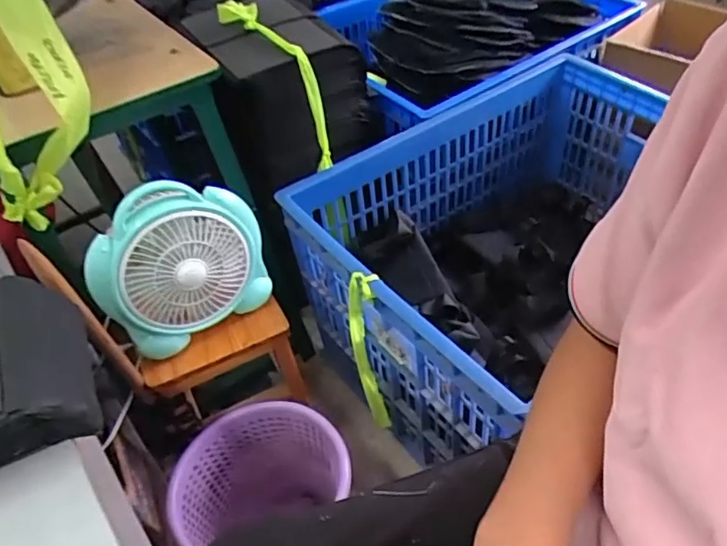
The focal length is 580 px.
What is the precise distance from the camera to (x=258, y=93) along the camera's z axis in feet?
3.42

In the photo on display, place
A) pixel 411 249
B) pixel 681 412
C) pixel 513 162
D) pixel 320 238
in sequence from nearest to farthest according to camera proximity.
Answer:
pixel 681 412 < pixel 320 238 < pixel 411 249 < pixel 513 162

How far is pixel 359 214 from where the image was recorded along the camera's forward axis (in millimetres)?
1178

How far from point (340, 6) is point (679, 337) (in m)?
1.54

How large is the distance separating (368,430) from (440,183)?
1.829 ft

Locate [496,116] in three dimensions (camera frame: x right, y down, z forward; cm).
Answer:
(29.7, -34.6, 126.7)

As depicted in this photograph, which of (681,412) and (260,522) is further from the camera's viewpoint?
(260,522)

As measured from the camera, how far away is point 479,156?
1.32 m

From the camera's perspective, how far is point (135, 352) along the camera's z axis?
87.7 cm

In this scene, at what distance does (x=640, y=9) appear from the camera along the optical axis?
4.857 ft

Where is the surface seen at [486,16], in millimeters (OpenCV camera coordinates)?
(282, -584, 1301)

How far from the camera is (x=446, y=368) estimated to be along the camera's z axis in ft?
2.71

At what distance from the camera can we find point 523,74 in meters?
1.30

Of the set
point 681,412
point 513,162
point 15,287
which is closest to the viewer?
point 681,412

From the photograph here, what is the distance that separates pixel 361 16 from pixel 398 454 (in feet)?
3.83

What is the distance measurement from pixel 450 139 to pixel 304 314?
0.57 m

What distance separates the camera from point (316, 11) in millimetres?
1439

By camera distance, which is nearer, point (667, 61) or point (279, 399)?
point (279, 399)

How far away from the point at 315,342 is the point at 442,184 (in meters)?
0.49

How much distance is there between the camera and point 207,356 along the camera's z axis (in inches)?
35.31

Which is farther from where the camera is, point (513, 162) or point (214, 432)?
point (513, 162)

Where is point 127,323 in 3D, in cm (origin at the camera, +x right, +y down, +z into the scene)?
(-33.2, 7.1, 84.9)

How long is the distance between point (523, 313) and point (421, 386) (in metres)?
0.32
